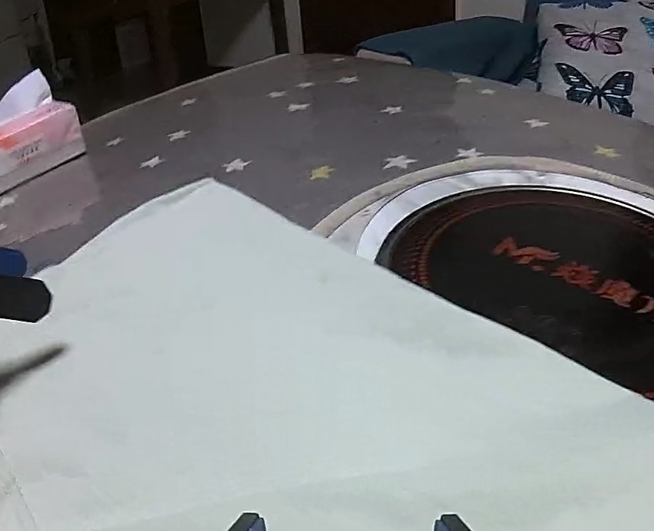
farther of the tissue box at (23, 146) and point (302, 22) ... point (302, 22)
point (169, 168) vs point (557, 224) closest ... point (557, 224)
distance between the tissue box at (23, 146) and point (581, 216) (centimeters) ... 49.3
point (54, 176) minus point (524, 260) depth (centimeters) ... 18.8
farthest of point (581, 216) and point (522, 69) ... point (522, 69)
